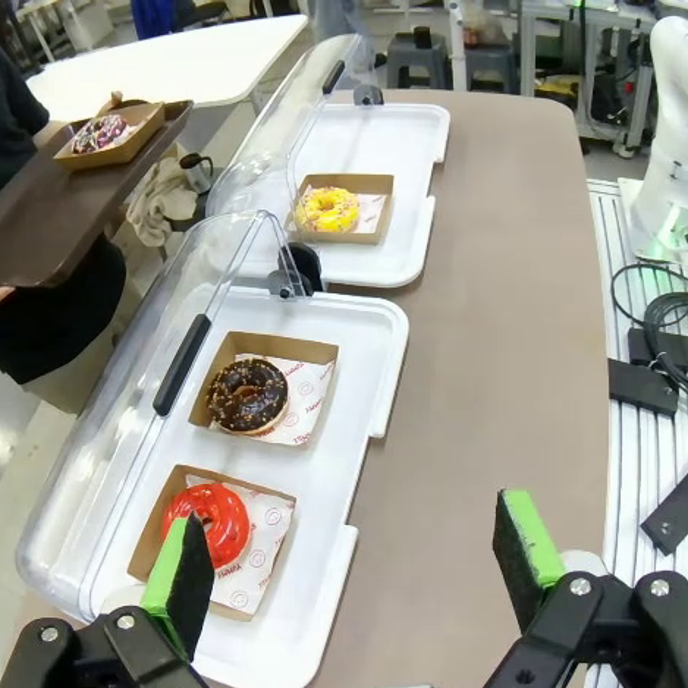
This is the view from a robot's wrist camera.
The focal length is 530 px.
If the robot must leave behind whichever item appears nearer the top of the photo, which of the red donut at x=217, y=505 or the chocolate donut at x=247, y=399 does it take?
the red donut
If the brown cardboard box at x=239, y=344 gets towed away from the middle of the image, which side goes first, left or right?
left
